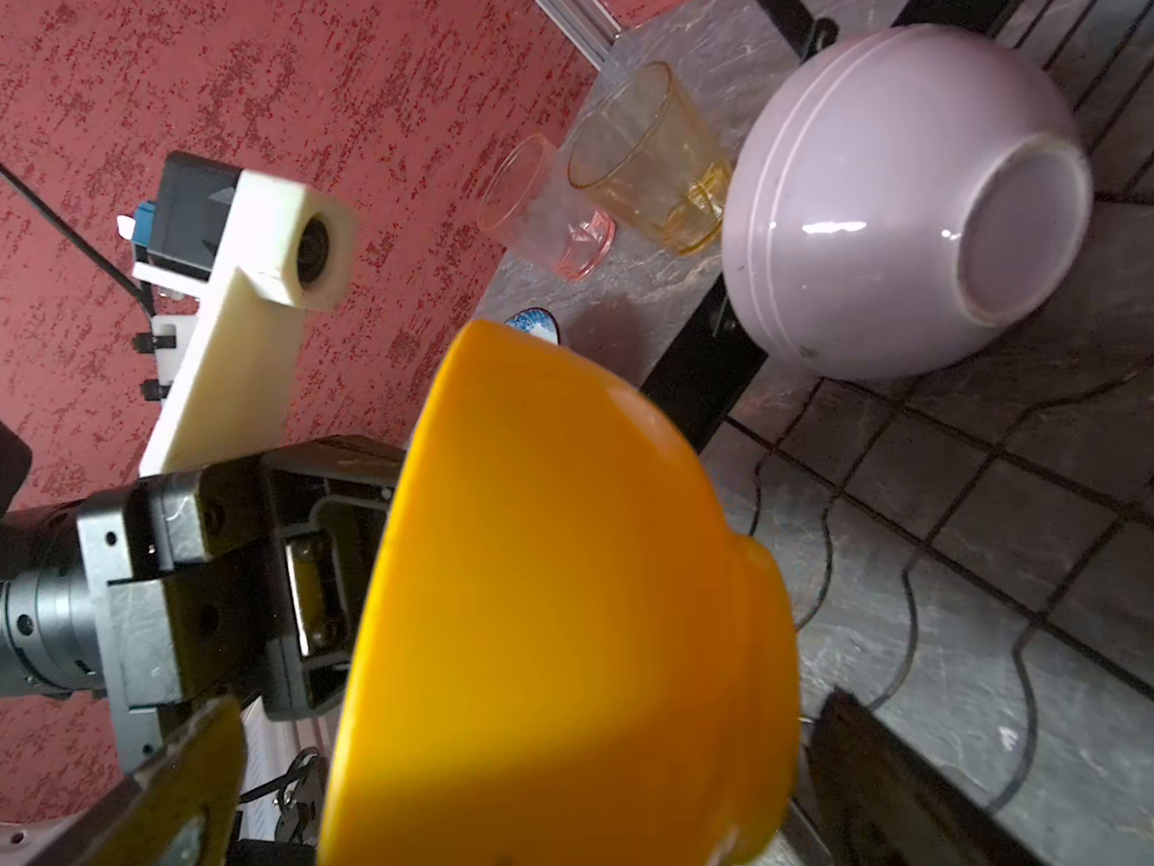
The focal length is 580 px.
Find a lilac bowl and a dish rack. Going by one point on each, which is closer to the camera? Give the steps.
Lilac bowl: pixel (912, 181), depth ≈ 15.9 cm
Dish rack: pixel (1056, 530), depth ≈ 18.6 cm
Comparison: 15.9 < 18.6
Answer: lilac bowl
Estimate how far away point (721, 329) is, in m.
0.26
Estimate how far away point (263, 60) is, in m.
0.56
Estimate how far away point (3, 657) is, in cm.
16.5
